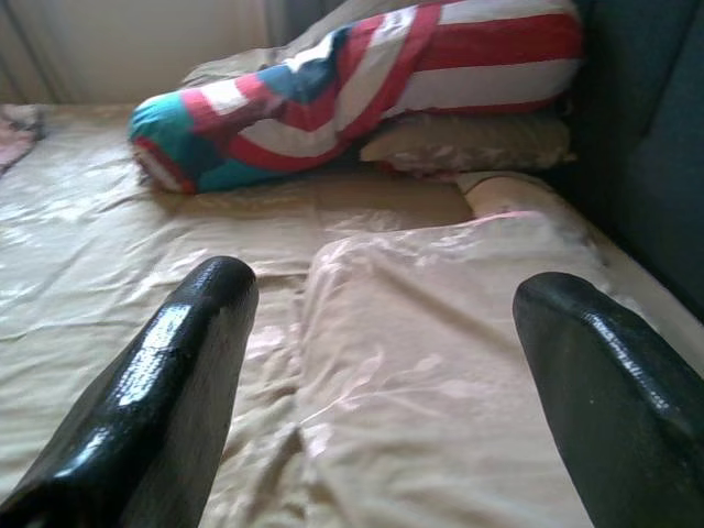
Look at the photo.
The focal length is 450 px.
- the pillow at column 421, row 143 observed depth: 83.1 cm
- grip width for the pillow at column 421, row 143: 10.3 cm
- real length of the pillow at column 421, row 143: 39.0 cm
